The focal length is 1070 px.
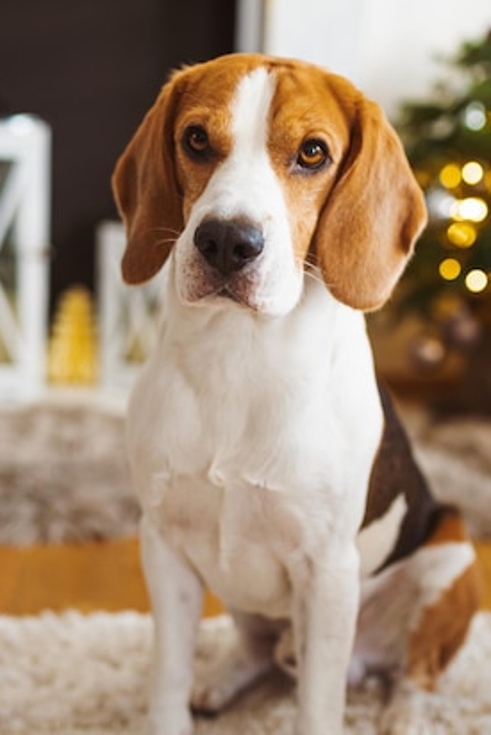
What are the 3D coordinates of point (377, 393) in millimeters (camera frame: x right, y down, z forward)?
(189, 37, 1527)

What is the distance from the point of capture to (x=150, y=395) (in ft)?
4.60

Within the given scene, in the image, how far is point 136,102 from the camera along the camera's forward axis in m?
4.08

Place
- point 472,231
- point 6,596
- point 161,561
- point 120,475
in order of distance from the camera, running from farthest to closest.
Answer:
point 472,231, point 120,475, point 6,596, point 161,561

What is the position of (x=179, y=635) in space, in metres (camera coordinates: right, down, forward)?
(-0.09, 0.38, 1.51)

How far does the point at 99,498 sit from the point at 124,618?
672 millimetres

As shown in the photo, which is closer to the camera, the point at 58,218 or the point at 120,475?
the point at 120,475

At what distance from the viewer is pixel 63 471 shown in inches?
114

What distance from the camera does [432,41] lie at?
426cm

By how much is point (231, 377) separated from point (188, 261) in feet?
0.57

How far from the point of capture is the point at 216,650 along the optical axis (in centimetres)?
194

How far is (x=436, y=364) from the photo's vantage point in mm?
3648

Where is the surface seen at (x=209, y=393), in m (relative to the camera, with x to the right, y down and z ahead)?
(-0.05, 0.03, 1.35)

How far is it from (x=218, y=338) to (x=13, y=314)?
2.47 m

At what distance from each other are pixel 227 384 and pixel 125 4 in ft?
9.92

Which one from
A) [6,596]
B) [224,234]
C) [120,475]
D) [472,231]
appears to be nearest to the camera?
[224,234]

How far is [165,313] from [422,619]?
0.65 m

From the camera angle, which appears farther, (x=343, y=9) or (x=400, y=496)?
(x=343, y=9)

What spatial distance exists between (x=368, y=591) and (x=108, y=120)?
2822 mm

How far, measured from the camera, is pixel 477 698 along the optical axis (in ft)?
5.91

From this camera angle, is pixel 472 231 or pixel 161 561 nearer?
pixel 161 561

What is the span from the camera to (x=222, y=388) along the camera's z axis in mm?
1346

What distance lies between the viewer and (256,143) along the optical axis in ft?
4.15
